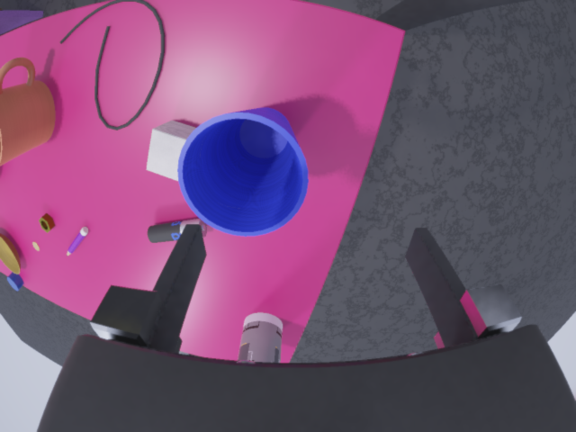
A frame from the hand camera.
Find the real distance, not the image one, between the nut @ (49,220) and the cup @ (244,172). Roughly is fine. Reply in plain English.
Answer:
Straight line: 13 inches.
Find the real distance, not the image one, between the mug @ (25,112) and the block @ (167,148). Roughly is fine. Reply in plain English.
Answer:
Straight line: 8 inches.
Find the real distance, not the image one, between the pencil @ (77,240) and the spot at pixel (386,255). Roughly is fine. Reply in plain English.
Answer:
Straight line: 50 inches.
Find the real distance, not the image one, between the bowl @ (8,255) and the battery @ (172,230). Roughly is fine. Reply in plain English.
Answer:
Straight line: 21 inches.
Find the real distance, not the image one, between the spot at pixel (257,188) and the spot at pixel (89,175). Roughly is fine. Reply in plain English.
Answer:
Straight line: 9 inches.
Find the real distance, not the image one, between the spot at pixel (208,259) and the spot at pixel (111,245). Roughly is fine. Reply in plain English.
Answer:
Straight line: 6 inches.
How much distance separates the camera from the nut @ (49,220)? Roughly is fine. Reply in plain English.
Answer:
11 inches or so.
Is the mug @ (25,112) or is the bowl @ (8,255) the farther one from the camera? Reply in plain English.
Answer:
Farther: the bowl
